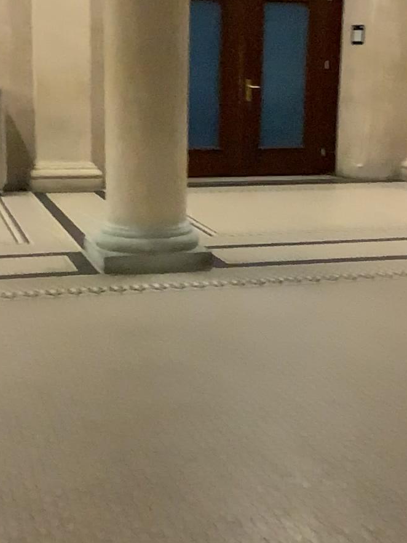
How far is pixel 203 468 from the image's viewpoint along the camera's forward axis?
3296 mm

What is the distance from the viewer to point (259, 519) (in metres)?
2.96

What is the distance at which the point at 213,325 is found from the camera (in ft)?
16.3

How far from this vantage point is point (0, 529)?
2.86m

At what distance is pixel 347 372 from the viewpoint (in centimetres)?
432

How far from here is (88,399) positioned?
154 inches
